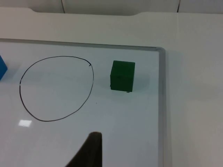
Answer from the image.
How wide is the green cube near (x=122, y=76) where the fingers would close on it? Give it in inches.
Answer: about 2.0 in
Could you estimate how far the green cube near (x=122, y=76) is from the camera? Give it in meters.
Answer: about 0.445 m
